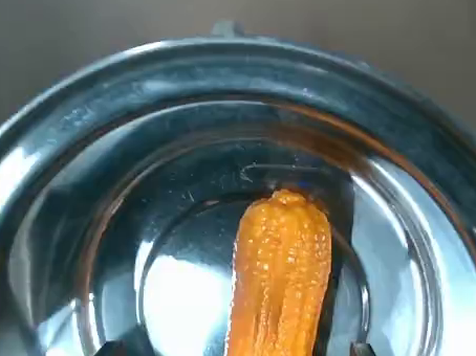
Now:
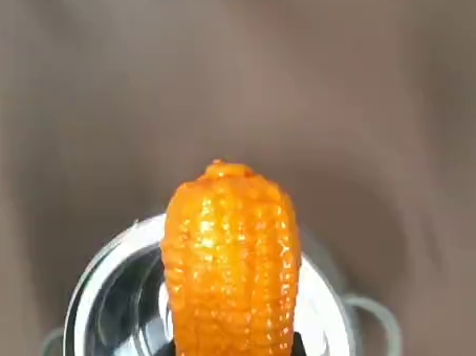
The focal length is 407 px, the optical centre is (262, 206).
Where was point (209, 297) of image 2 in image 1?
moved
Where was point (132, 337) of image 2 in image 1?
[74, 310]
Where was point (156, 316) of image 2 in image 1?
[125, 278]
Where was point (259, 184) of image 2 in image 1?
moved
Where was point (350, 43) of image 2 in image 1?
out of view
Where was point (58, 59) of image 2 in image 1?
out of view
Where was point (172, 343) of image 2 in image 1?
on the gripper
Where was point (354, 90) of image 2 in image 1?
out of view
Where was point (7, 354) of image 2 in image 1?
out of view
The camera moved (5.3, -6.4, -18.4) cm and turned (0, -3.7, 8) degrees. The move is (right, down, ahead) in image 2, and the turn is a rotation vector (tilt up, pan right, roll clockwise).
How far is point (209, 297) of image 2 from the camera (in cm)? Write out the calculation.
Same point in image 1: it moved, so can't triangulate
Estimated depth: about 10.6 cm
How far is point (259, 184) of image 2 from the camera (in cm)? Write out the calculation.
Same point in image 1: it moved, so can't triangulate
Estimated depth: about 11.5 cm
